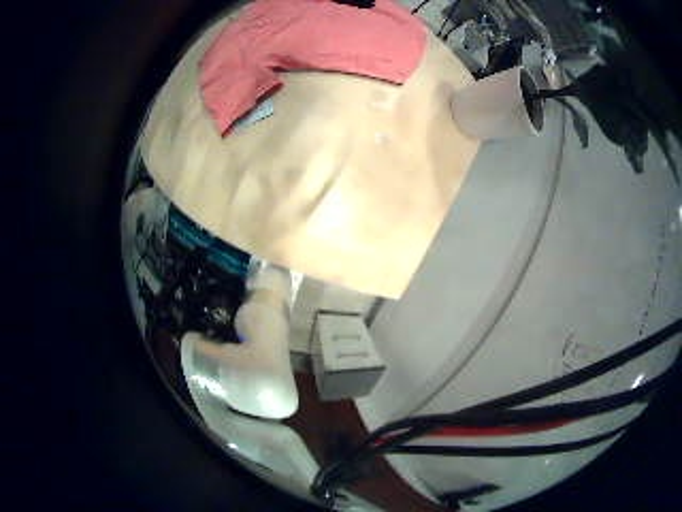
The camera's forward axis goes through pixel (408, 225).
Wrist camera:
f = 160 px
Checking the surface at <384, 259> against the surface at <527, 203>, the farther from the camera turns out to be the surface at <527, 203>.
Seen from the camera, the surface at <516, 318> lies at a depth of 52.8 centimetres.
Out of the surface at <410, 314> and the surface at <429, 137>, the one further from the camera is the surface at <410, 314>.
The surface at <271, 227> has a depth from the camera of 25.7 centimetres.
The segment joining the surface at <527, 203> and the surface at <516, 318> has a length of 54.5 centimetres.
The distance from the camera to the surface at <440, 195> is 44.3 centimetres.
